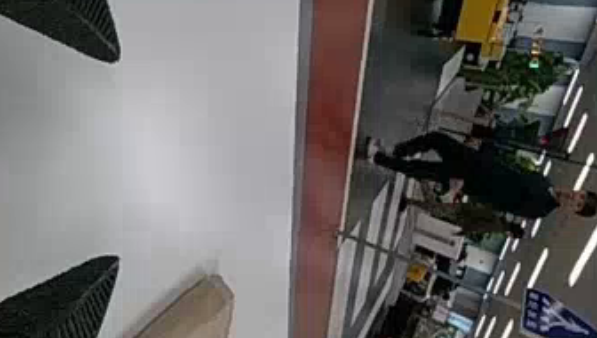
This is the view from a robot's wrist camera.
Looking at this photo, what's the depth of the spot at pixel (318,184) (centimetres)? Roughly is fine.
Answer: That's 289cm.
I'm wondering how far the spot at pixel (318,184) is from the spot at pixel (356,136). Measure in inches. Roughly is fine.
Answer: 28in or so.
